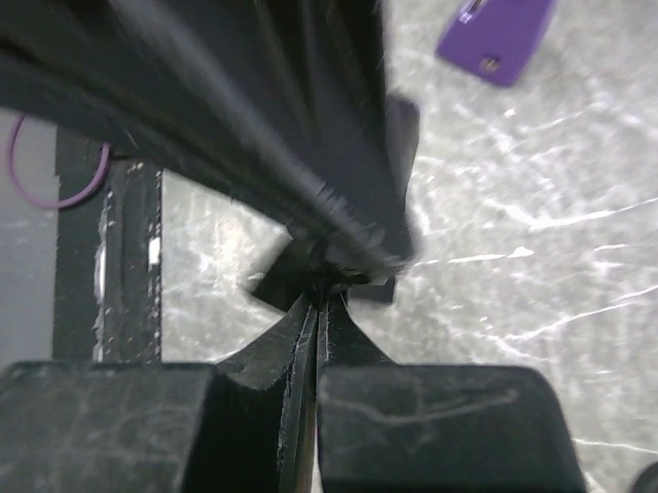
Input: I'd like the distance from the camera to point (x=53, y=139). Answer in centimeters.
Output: Roughly 49.0 cm from the viewpoint.
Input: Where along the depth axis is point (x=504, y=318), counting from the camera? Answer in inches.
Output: It's 17.8 in away.
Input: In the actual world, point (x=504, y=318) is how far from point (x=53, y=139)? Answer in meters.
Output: It comes to 0.577 m.
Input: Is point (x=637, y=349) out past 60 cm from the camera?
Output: no
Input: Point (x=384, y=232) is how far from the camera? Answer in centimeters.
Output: 8.7 cm.
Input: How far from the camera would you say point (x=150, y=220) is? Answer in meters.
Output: About 0.472 m from the camera.
